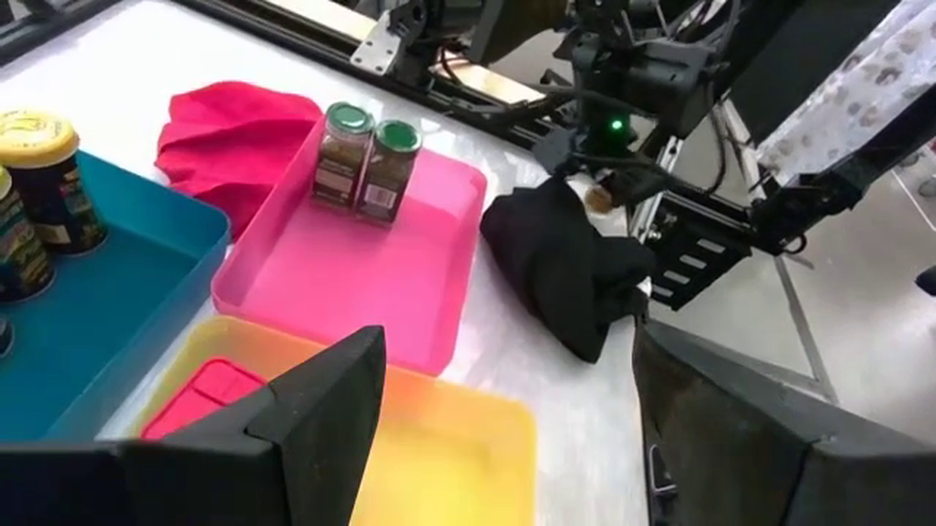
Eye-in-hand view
### How far is the blue tray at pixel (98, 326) in front of your fingers, counting only the direction they point? I need it in inches. Digits only.
8.7

### How much approach distance remains between the fingertips and the small green-lidded spice jar at pixel (398, 140)? I need it in inches. Digits only.
14.0

### How far above or below the gripper's pointing line is the small green-lidded spice jar at pixel (398, 140) in the wrist camera image? I need it in inches.
0.6 up

### Would the yellow-lidded spice jar at pixel (37, 133) remain out ahead of the end effector after it moves 20 inches forward? True or false?
false

### Is the blue tray sitting left or right of the fingertips?
left

### If I want the jaws centered on the yellow-lidded spice jar at pixel (37, 133) vertically in the wrist view, how far up or down do I go? I need it in inches.
1.3 up

